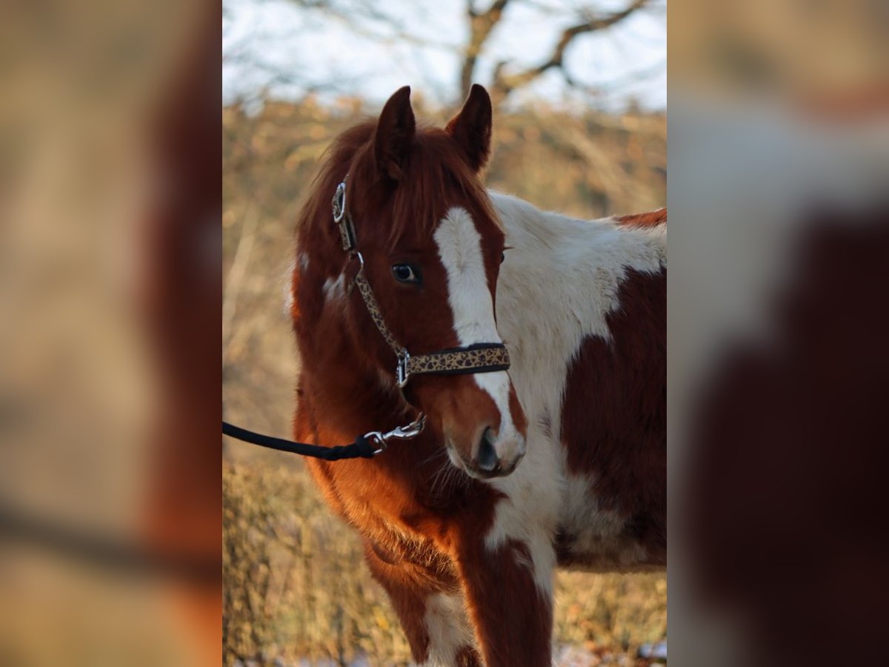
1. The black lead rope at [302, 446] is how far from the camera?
It's roughly 2060 mm from the lens.
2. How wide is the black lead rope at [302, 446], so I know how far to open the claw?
20 mm wide.
